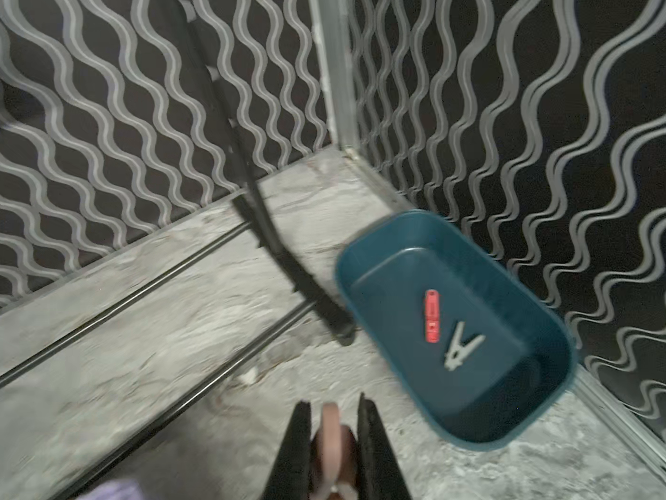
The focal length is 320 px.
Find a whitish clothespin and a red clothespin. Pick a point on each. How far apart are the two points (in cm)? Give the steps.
Whitish clothespin: at (463, 350), depth ~ 37.0 cm
Red clothespin: at (431, 316), depth ~ 39.5 cm
Difference in the image plane ~ 4.3 cm
Depth difference = 39.5 - 37.0 = 2.5 cm
Distance = sqrt(difference in the image plane**2 + depth difference**2) = sqrt(4.3**2 + 2.5**2) = 5.0 cm
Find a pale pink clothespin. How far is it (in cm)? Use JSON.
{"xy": [332, 435], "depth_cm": 7.4}
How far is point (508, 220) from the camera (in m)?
0.362
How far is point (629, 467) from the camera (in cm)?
29.4
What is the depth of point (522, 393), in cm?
34.1
